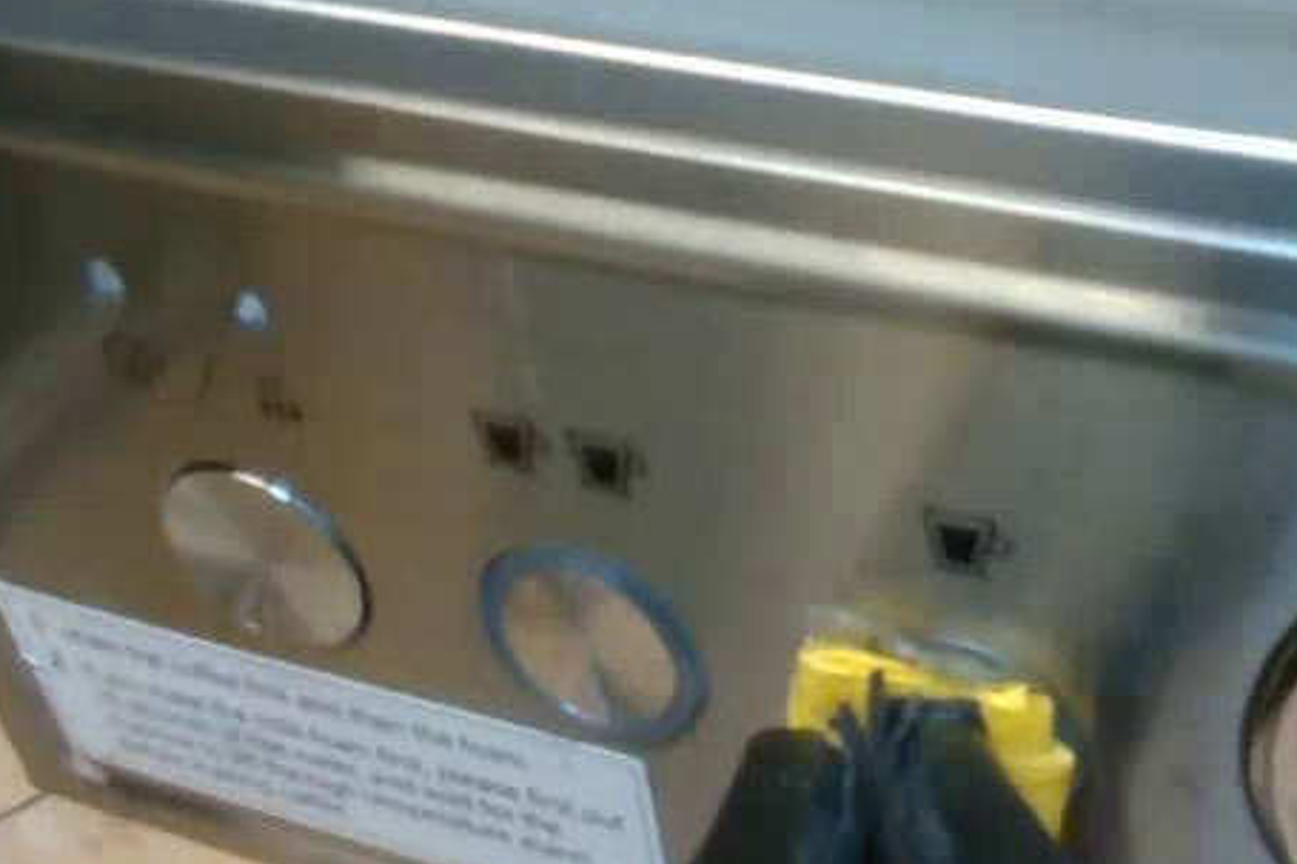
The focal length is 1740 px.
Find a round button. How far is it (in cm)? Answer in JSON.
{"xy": [257, 548], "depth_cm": 13.4}
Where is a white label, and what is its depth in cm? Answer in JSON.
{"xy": [505, 805], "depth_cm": 14.9}
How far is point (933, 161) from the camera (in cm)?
10.1
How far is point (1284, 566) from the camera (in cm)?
10.8
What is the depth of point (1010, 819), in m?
0.088
